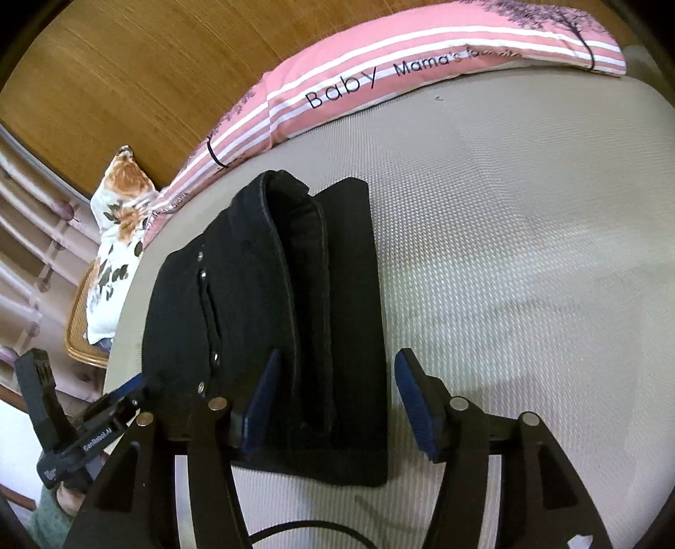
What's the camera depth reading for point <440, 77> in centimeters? 21.1 cm
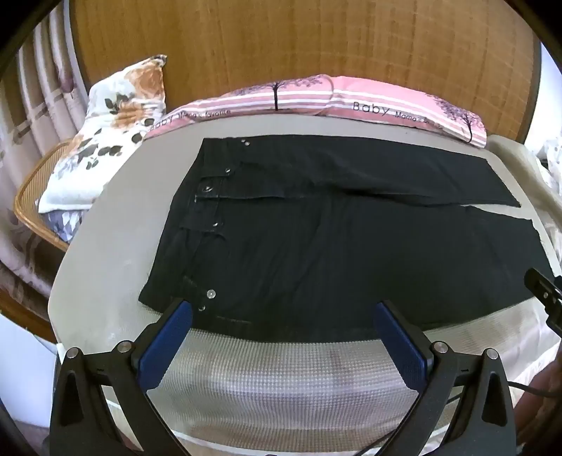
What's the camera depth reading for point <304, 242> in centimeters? 23.9 cm
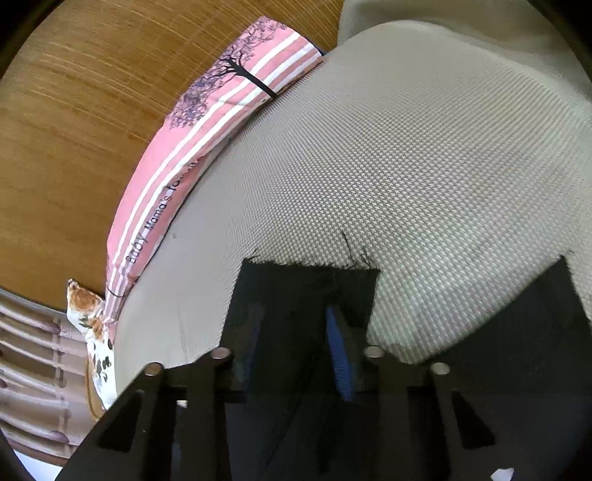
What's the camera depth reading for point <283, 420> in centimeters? 11.6 cm
